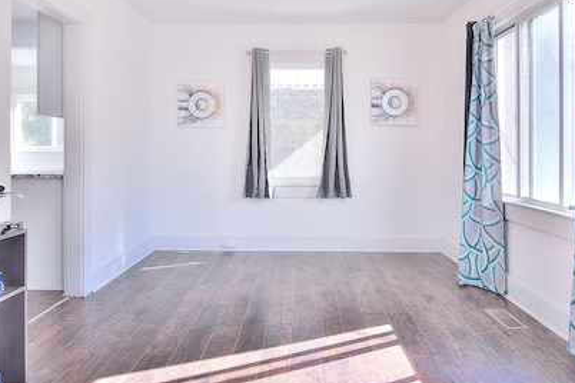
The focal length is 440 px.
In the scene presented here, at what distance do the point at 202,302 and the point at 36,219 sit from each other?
1509mm

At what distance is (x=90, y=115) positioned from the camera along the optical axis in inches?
136

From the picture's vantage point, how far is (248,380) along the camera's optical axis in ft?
7.53

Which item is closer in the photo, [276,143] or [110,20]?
[110,20]

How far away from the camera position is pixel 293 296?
139 inches

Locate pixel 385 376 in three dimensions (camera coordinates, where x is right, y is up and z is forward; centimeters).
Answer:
(49, -92, 233)

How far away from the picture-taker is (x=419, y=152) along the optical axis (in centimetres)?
491

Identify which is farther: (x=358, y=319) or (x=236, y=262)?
(x=236, y=262)

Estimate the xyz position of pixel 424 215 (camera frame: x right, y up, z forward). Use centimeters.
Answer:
(152, -25, 497)

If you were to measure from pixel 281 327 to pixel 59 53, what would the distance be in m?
2.60

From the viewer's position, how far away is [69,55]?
3306mm

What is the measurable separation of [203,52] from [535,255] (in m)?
3.76

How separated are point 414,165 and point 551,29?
2.22m

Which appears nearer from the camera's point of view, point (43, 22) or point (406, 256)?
point (43, 22)

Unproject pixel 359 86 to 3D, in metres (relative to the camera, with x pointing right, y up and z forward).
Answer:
(0.81, 1.18, 4.85)

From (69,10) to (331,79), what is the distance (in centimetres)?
266

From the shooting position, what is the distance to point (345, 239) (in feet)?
16.4

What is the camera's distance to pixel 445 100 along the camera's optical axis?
4649 millimetres

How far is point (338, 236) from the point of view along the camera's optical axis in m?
5.01

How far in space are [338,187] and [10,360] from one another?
11.1 feet

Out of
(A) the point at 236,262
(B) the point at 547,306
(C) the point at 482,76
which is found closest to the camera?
(B) the point at 547,306

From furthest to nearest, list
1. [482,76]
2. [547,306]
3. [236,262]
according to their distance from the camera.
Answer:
[236,262] → [482,76] → [547,306]

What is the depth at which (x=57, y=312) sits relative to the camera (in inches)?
127
